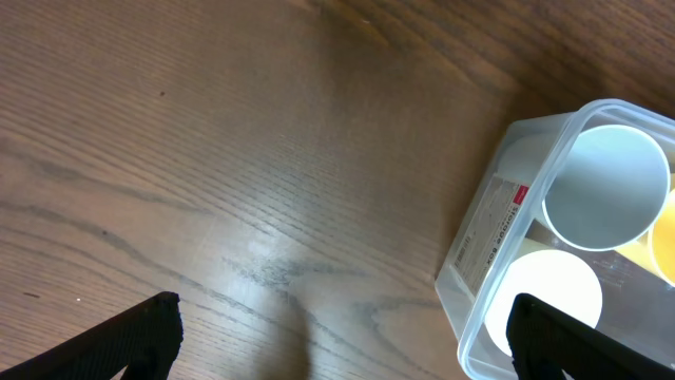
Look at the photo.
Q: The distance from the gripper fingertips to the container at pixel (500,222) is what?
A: around 7.0 inches
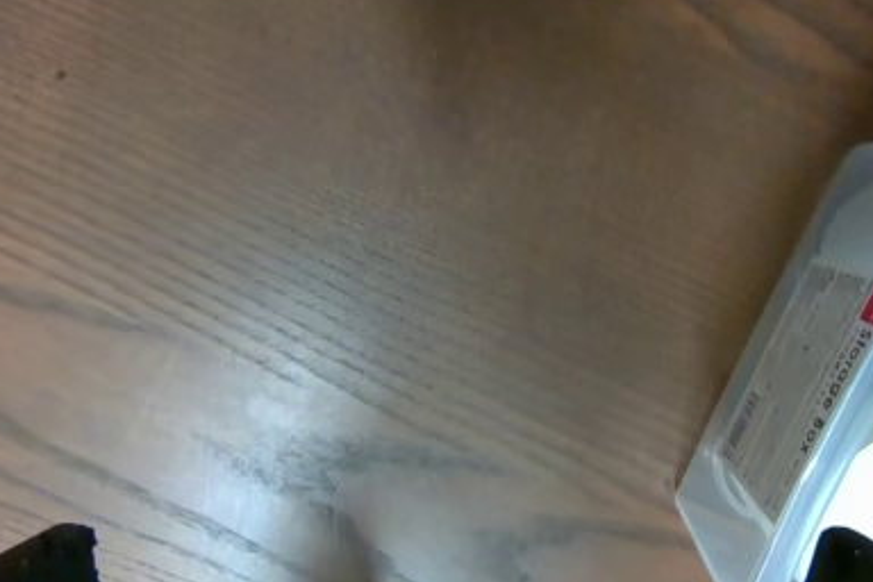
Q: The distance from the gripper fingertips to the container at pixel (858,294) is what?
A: around 7.2 inches
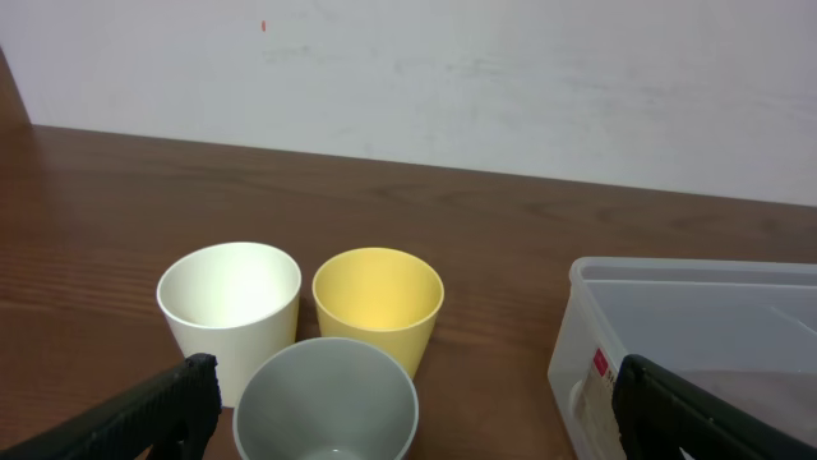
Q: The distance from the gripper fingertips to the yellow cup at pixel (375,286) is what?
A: around 7.7 inches
